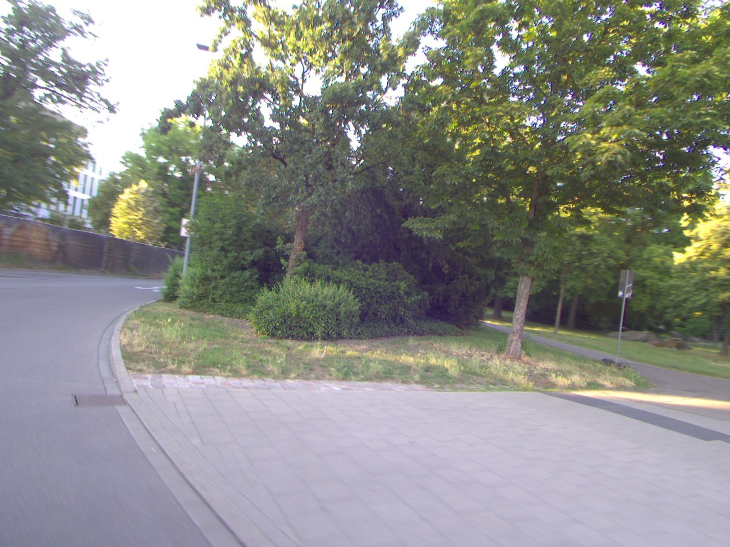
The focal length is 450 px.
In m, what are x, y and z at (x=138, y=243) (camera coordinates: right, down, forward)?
(-17.32, -2.19, 34.03)

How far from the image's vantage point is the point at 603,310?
4142cm

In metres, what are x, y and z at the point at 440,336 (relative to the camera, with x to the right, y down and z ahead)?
(2.67, 2.14, 15.92)

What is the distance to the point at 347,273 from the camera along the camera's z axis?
13.4m

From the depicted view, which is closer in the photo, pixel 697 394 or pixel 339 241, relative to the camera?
pixel 697 394

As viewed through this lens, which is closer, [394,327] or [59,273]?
[394,327]

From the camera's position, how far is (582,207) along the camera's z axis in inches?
501

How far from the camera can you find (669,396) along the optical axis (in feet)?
32.7

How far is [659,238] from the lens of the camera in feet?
145

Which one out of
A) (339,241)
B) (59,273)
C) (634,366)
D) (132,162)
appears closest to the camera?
(634,366)

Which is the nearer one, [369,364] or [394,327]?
[369,364]

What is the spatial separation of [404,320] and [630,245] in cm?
4024

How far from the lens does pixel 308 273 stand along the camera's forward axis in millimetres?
13221

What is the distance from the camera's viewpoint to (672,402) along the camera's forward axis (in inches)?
369

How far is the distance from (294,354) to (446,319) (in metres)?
12.6

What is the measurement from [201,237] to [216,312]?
2762 millimetres

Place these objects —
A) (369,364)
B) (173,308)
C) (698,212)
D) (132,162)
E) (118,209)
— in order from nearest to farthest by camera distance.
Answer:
(369,364) → (698,212) → (173,308) → (118,209) → (132,162)

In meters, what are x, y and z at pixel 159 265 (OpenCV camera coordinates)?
(-15.41, -0.58, 33.39)

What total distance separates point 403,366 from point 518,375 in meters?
2.67

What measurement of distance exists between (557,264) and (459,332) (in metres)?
5.56

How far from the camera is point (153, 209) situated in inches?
1384

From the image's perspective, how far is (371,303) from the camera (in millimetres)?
12715

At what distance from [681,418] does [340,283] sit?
317 inches
